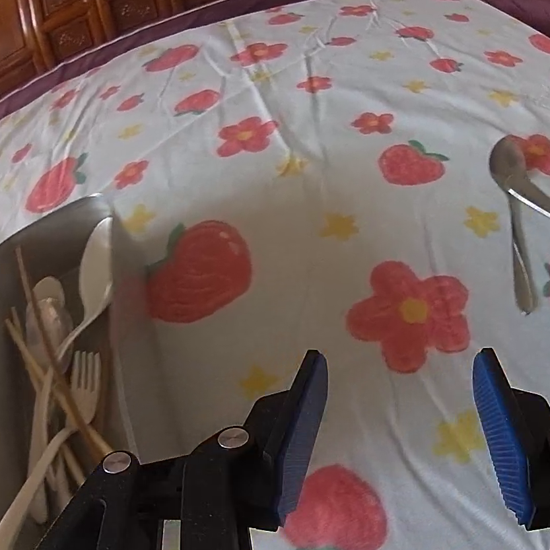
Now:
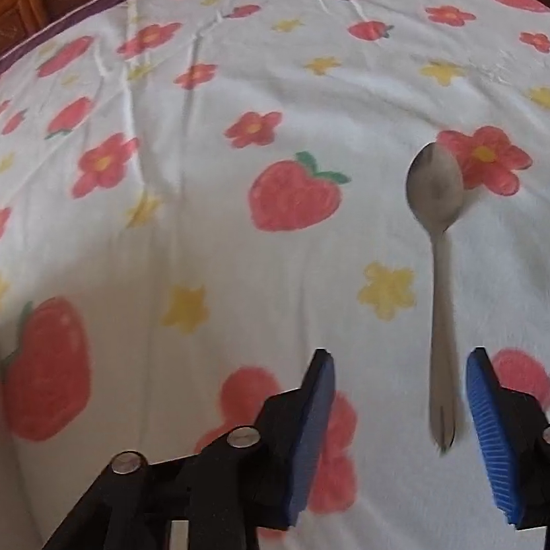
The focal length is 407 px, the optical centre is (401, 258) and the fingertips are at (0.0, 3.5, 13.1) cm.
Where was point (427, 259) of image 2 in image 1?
[505, 207]
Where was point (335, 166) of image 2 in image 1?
[437, 150]
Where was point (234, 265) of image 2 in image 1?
[374, 202]
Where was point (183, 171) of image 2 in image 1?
[323, 145]
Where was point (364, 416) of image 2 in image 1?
[473, 292]
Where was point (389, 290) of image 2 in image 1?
[483, 222]
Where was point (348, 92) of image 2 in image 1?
[439, 105]
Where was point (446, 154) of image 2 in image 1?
[513, 147]
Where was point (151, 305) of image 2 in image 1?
[309, 224]
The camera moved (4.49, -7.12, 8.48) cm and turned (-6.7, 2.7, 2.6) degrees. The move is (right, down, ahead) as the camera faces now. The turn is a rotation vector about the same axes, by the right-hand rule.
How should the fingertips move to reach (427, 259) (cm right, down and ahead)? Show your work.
In image 1: (505, 207)
Lens distortion: small
Without the rotation = (505, 207) rotated by (6.7, -2.7, -2.6) degrees = (483, 154)
Disparity in y = 154 − 259 = -105 px
Pixels from centre = 154 − 258 = -104 px
Depth = (focal length × move down − pixels from centre × move ahead) ÷ disparity = (407 × (-7.12) − (-104) × 8.48) ÷ (-105) = (-2897.84 − (-881.92)) ÷ (-105) = -2015.92 ÷ (-105) = 19.2 cm
Right of the camera = (x − centre x) × depth ÷ focal length = (427 − 401) × 19.2 ÷ 407 = 1.2 cm
Down from the camera = (y − centre y) × depth ÷ focal length = (259 − 258) × 19.2 ÷ 407 = 0.0 cm
Offset = (right, down, depth) − fingertips = (1.2, 0.0, 19.2) − (0.0, 3.5, 13.1) = (1.2, -3.5, 6.1) cm
Between the fingers? no
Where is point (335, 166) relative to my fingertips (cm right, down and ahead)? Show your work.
In image 1: (437, 150)
Lens distortion: small
Without the rotation = (437, 150) rotated by (6.7, -2.7, -2.6) degrees = (413, 96)
Disparity in x = 413 − 335 = 78 px
Pixels from centre = 413 − 401 = 12 px
Depth = (focal length × move right − pixels from centre × move ahead) ÷ disparity = (407 × 4.49 − 12 × 8.48) ÷ 78 = (1827.43 − 101.76) ÷ 78 = 1725.67 ÷ 78 = 22.1 cm
Right of the camera ≈ -3.7 cm
Down from the camera ≈ -5.2 cm
Offset = (right, down, depth) − fingertips = (-3.7, -5.2, 22.1) − (0.0, 3.5, 13.1) = (-3.7, -8.7, 9.0) cm
Between the fingers? no
